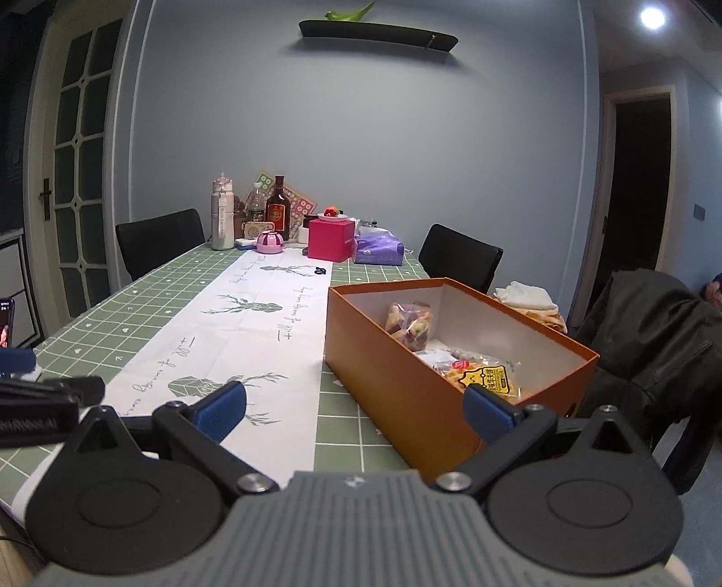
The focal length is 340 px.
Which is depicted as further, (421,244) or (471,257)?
(421,244)

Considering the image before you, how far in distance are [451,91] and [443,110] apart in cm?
9.1

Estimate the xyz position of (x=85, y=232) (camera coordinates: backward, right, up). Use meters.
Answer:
(-1.359, -1.464, 0.387)

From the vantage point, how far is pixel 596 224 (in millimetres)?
2319

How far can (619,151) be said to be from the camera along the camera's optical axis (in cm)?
202.8

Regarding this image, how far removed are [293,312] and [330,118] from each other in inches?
34.56

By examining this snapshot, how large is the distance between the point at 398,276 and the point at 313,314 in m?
0.36

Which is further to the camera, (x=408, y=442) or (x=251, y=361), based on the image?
(x=251, y=361)

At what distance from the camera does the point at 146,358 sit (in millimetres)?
435

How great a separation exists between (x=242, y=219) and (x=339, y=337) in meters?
0.96

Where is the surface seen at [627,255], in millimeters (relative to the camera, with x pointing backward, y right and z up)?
(-2329, 2474, 445)

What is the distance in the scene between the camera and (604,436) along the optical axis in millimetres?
69

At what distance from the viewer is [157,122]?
1103 millimetres

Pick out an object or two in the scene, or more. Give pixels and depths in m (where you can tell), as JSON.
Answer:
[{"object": "yellow-labelled bag", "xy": [485, 377]}, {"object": "dark jacket", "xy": [650, 334]}, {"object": "pink box", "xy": [330, 239], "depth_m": 1.008}, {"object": "orange cardboard box", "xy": [384, 361], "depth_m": 0.337}, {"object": "purple tissue pack", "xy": [379, 249], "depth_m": 1.007}]

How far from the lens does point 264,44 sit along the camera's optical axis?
101.2cm

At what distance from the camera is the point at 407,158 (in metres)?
1.21

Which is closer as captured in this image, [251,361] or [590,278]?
[251,361]

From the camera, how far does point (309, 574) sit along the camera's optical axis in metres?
0.04
